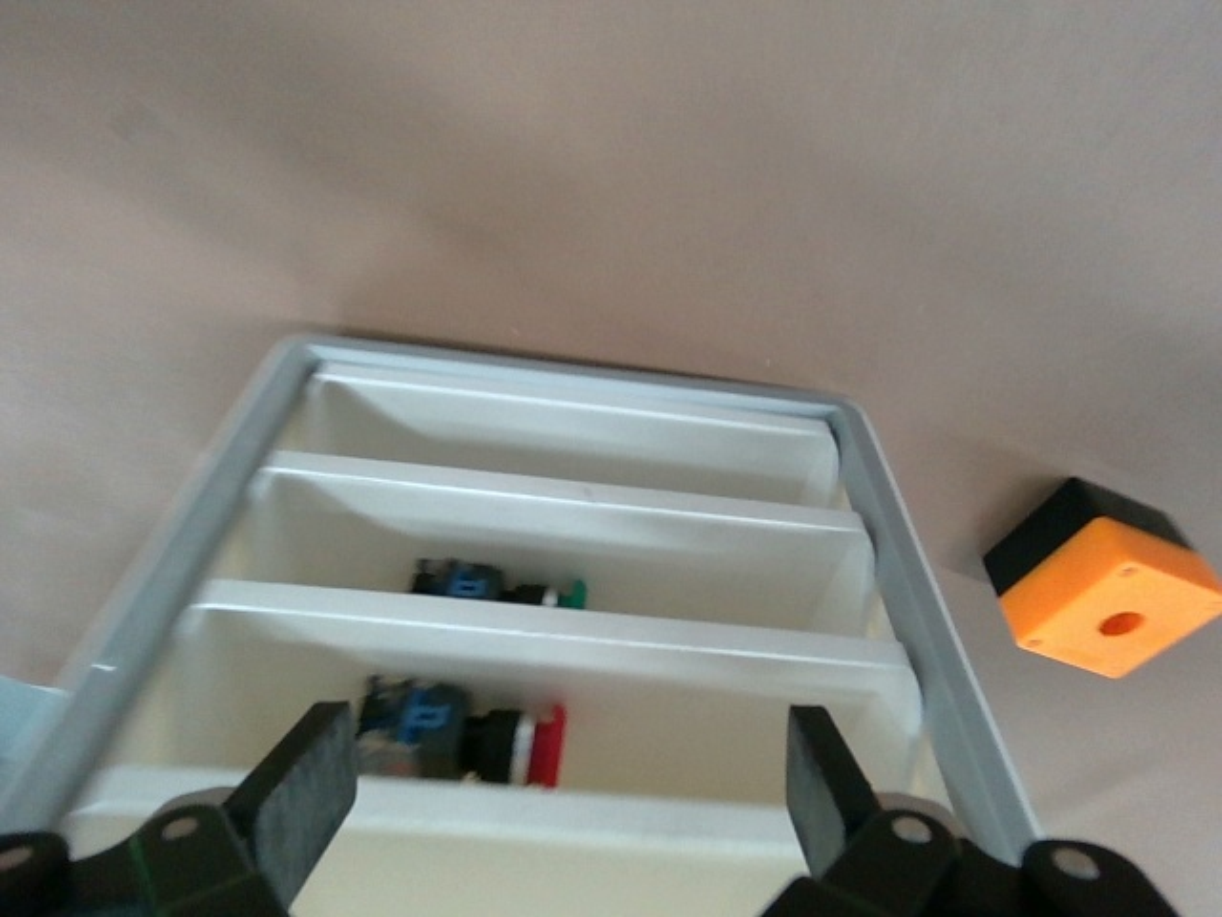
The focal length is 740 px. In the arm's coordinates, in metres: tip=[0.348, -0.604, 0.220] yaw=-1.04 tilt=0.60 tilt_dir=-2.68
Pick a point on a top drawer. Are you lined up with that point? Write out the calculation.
Top drawer: at (575, 841)
Going straight down, the gripper lands at: (611, 286)
Offset right in the picture ≈ -0.002 m
Offset up in the picture ≈ -0.063 m
Picture right, in the arm's axes = (cos(yaw), sin(yaw)) = (cos(-1.04), sin(-1.04)) = (0.506, -0.862)
Picture up, in the arm's axes = (-sin(yaw), cos(yaw)) = (0.862, 0.506)
Move = offset right × picture right + offset up × picture up = -0.002 × (0.506, -0.862) + (-0.063) × (0.862, 0.506) = (-0.055, -0.030) m
New position = tip + move = (0.348, -0.604) + (-0.055, -0.030) = (0.293, -0.634) m
Length of the move = √((-0.055)² + (-0.030)²) = 0.063 m
Lined up (within 0.02 m)? 0.063 ≥ 0.02, so no
